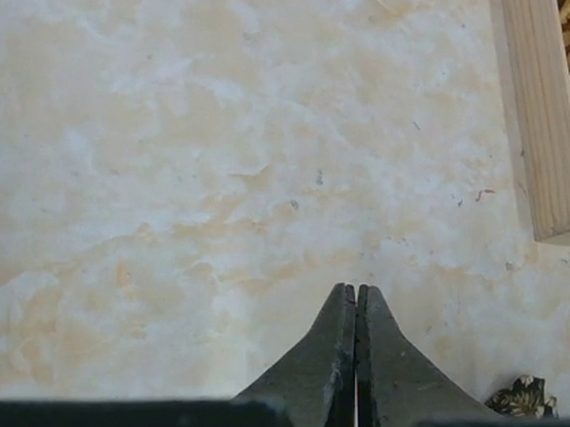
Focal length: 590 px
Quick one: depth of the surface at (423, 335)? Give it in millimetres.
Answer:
358 mm.
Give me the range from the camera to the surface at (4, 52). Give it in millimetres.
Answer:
311 mm.
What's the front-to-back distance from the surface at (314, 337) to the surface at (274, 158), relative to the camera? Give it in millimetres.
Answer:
242 mm.
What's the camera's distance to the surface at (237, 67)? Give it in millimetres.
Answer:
361 mm.
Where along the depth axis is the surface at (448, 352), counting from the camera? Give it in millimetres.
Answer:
362 mm.
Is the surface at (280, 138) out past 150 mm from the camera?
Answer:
Yes.
